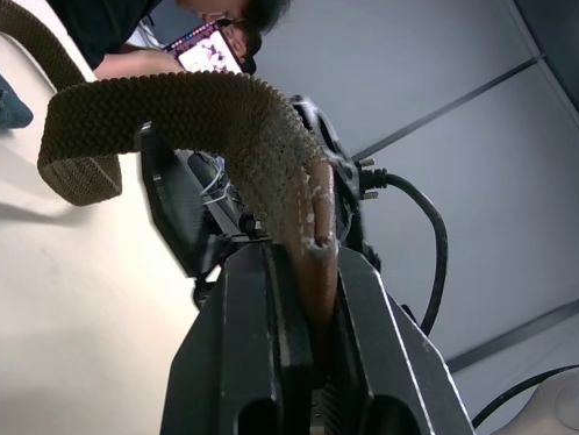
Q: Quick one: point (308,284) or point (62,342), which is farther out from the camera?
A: point (62,342)
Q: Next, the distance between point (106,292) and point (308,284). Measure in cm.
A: 26.6 cm
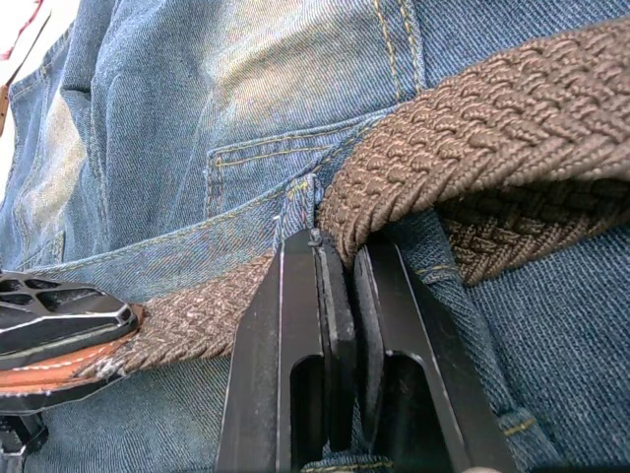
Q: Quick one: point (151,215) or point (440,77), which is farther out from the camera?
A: point (151,215)
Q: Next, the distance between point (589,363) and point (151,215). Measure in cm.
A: 15.5 cm
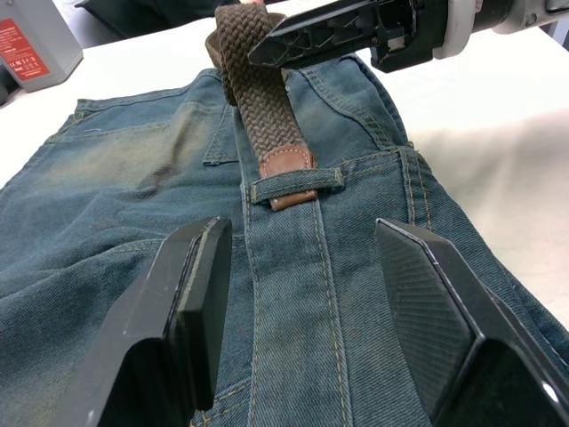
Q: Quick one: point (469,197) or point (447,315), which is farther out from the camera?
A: point (469,197)
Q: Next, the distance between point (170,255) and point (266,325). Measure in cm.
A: 11.5 cm
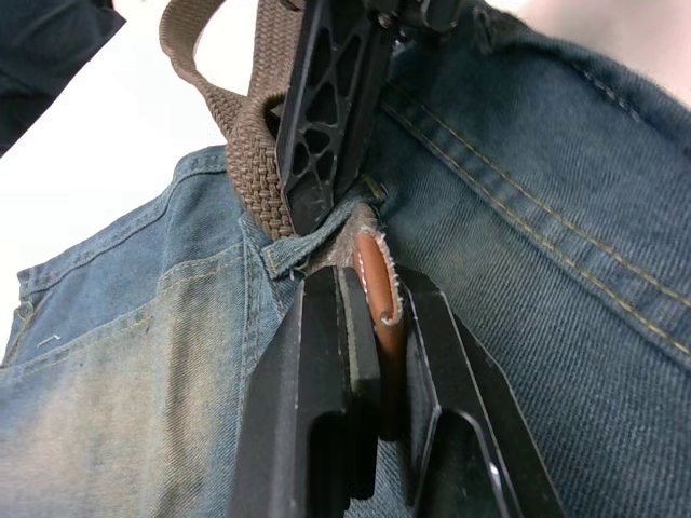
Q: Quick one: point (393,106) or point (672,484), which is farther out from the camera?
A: point (393,106)
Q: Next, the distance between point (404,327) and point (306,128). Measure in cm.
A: 7.1 cm
